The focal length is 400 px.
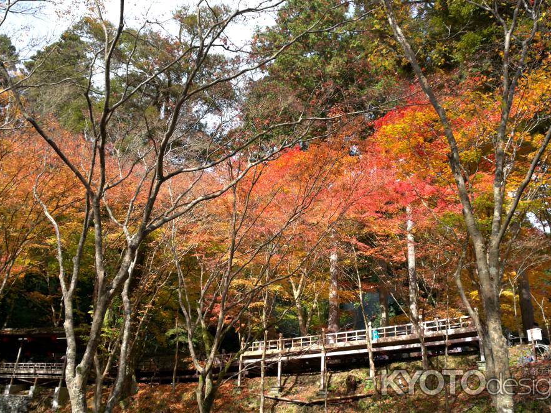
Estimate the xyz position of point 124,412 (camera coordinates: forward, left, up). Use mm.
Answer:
(14563, 5442, -7429)

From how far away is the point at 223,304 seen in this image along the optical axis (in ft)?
16.9

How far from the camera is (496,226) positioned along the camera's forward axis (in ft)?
14.6

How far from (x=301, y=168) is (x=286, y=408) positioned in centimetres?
878

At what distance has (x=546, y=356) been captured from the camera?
38.0 feet

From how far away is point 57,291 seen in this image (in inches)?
773

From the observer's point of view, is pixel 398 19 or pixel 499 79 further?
pixel 499 79

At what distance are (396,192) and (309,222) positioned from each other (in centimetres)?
333

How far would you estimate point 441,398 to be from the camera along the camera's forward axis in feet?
37.0

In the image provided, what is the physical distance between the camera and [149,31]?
4858 millimetres

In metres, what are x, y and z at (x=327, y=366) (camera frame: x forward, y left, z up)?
(15.21, -1.96, -5.99)

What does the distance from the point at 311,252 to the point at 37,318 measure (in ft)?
67.2

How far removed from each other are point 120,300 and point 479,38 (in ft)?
50.0

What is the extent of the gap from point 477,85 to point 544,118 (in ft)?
11.1

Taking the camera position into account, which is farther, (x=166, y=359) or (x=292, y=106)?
(x=166, y=359)

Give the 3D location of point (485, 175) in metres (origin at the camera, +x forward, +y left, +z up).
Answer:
(11.07, -5.71, 0.86)

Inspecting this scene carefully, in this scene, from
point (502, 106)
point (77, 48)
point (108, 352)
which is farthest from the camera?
point (108, 352)

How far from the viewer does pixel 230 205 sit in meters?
11.3

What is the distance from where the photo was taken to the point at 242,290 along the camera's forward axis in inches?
574

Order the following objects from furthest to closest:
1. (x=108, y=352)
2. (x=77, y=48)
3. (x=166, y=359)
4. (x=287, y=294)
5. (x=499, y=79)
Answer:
(x=166, y=359) > (x=287, y=294) > (x=108, y=352) > (x=499, y=79) > (x=77, y=48)

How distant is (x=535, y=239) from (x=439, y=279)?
136 inches

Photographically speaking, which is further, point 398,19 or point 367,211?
point 367,211

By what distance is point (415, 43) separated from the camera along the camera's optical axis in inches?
291
